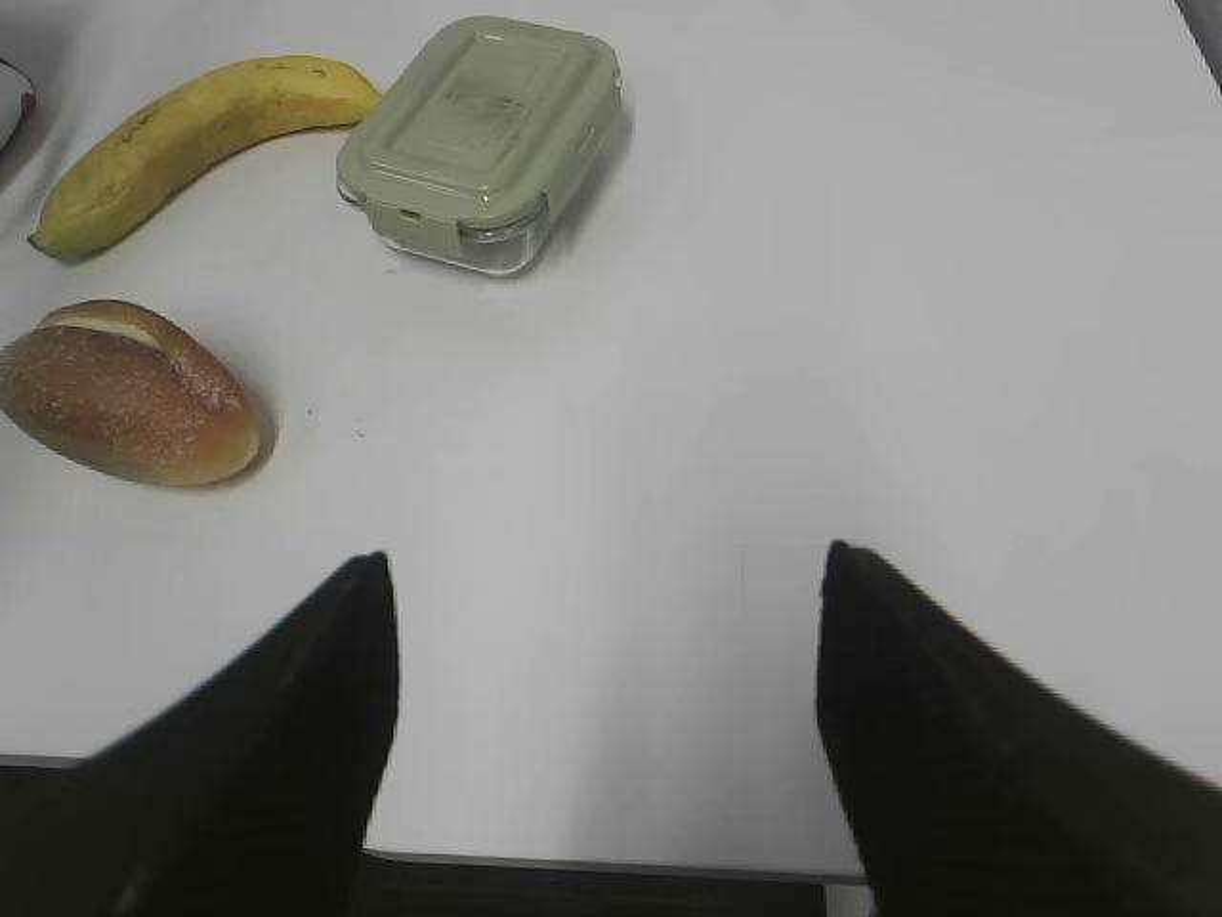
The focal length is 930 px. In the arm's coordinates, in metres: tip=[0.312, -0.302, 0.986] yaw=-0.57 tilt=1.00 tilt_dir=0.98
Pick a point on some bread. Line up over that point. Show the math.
Bread: pixel (107, 383)
Going straight down, the gripper lands at: (571, 871)
Error right in the picture ≈ -0.179 m
Error up in the picture ≈ 0.168 m
Picture right, in the arm's axes = (cos(yaw), sin(yaw)) = (cos(-0.57), sin(-0.57)) = (0.842, -0.540)
Picture up, in the arm's axes = (-sin(yaw), cos(yaw)) = (0.540, 0.842)
Move = error right * picture right + error up * picture up = -0.179 * (0.842, -0.540) + 0.168 * (0.540, 0.842) = (-0.060, 0.238) m
Target = tip + move = (0.312, -0.302) + (-0.060, 0.238) = (0.252, -0.064) m
Length of the move = sqrt((-0.060)^2 + 0.238^2) = 0.245 m
Lined up to begin with (within 0.02 m)? 0.245 >= 0.02, so no
